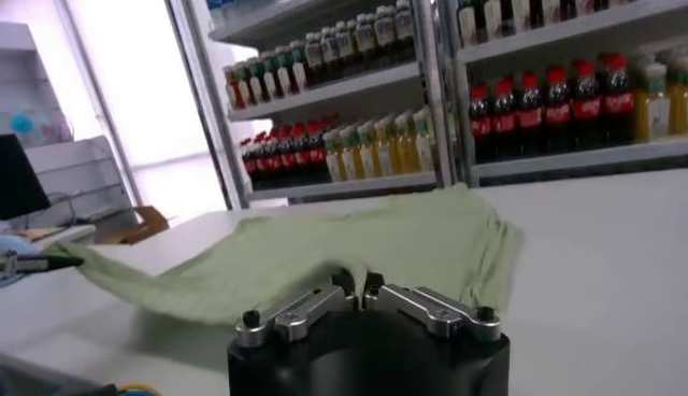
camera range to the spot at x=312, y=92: 1.3 m
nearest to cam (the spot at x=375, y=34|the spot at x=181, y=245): the spot at x=181, y=245
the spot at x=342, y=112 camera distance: 1.6 m
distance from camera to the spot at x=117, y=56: 2.6 m
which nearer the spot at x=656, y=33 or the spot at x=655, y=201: the spot at x=655, y=201
